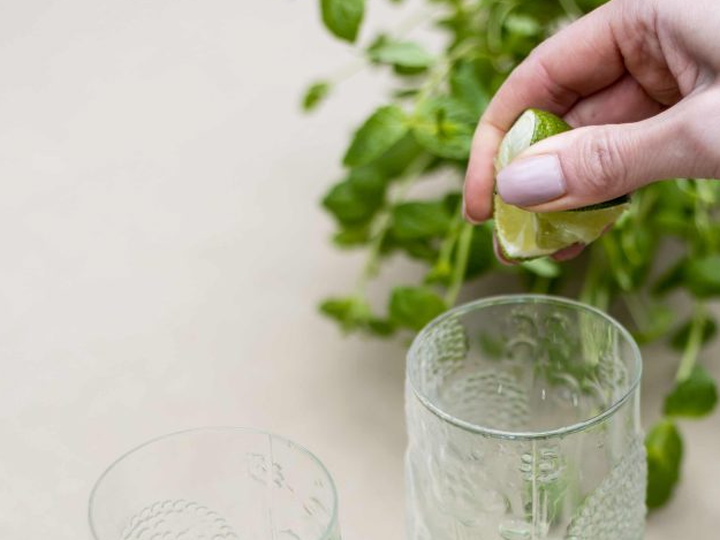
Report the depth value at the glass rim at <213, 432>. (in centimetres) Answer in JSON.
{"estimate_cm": 78.1}
